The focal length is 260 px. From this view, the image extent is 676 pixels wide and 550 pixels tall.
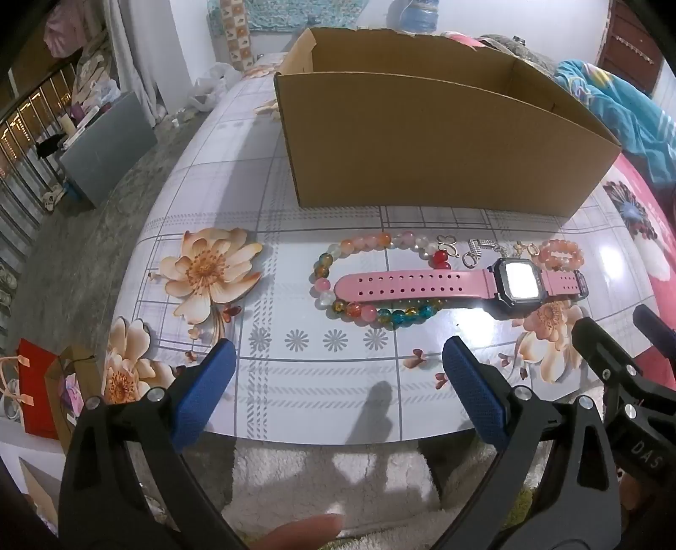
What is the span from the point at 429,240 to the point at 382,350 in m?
0.092

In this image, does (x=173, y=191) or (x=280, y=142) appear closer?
(x=173, y=191)

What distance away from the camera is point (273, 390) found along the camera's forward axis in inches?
5.56

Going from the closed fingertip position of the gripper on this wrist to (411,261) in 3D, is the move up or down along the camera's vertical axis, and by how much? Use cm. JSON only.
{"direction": "up", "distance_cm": 4.1}

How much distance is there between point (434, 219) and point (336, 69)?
241 mm

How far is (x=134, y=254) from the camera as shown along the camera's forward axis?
191mm

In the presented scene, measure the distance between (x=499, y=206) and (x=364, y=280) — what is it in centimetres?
14.9

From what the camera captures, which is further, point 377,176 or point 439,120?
point 377,176

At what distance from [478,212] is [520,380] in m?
0.145

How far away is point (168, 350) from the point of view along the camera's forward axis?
0.147 metres

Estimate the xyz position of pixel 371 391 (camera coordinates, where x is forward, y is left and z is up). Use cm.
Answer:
(14.1, -1.8, -7.2)

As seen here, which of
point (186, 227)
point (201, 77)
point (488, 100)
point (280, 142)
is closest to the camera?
point (488, 100)

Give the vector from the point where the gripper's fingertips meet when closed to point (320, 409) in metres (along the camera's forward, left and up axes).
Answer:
(0.006, 0.011, -0.047)

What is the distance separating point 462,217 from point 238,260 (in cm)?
18.6

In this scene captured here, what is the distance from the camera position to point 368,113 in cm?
13.0

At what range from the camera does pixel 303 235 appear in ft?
0.641

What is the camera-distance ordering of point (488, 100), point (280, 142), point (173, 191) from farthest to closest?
point (280, 142), point (173, 191), point (488, 100)

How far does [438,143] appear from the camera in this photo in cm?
14.6

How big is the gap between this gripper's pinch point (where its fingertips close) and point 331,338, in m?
0.029

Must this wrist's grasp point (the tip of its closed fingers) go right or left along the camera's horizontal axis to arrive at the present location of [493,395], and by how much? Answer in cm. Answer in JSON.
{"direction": "right", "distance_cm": 4.9}

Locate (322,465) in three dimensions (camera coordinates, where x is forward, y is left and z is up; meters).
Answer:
(0.126, 0.011, -0.120)

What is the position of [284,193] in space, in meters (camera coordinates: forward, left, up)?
(0.218, 0.049, 0.067)

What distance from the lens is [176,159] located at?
1.017 metres

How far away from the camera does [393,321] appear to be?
15.7 centimetres

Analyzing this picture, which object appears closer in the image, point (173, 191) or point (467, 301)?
point (467, 301)

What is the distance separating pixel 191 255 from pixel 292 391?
131mm

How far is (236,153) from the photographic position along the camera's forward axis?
250mm
